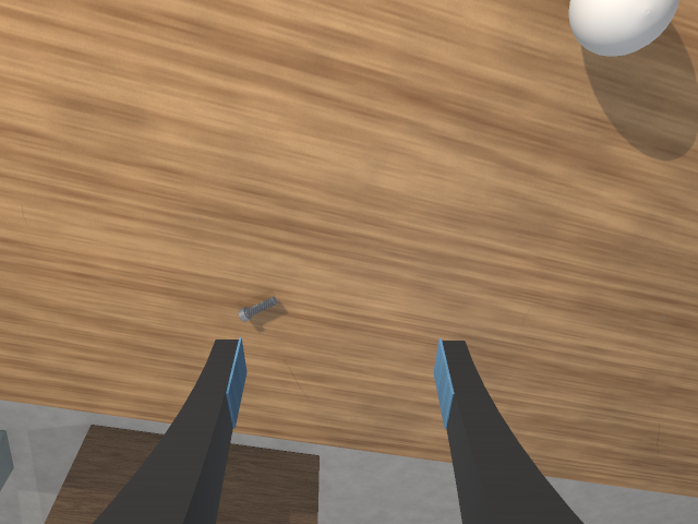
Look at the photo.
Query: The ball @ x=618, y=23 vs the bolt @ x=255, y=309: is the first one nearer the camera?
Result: yes
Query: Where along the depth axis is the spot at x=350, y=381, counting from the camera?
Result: Approximately 38.8 centimeters.
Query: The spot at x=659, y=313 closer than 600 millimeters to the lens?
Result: yes
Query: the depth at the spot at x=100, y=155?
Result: It's about 27.3 centimeters away.
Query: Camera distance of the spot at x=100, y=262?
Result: Roughly 31.5 centimeters from the viewpoint.
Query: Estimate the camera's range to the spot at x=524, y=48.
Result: Roughly 24.5 centimeters.
